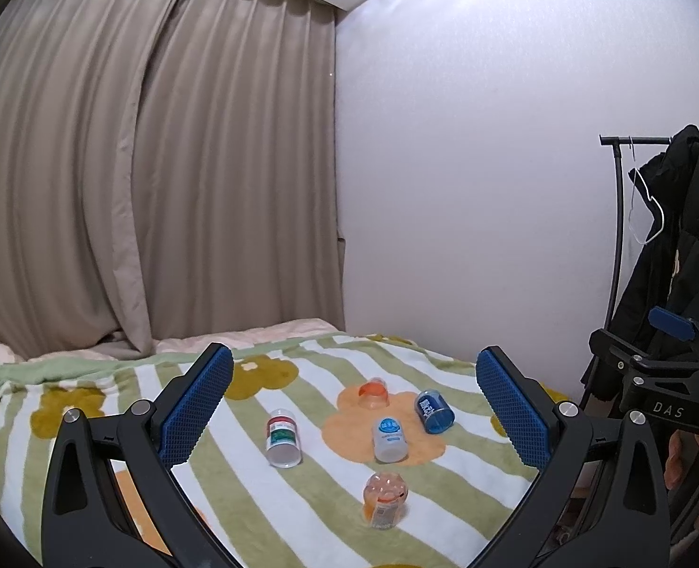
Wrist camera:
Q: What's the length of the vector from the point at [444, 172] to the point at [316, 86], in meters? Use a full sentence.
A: The Euclidean distance from the point at [444, 172] to the point at [316, 86] measures 0.895 m.
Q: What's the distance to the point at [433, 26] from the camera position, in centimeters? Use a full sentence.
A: Looking through the camera, the point at [433, 26] is about 80.5 cm away.
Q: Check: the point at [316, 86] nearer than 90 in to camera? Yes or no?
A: yes
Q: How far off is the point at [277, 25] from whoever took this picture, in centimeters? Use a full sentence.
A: The point at [277, 25] is at a depth of 103.3 cm.
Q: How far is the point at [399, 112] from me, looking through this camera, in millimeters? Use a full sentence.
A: The point at [399, 112] is at a depth of 1021 mm.
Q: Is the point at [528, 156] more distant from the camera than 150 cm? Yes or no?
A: no
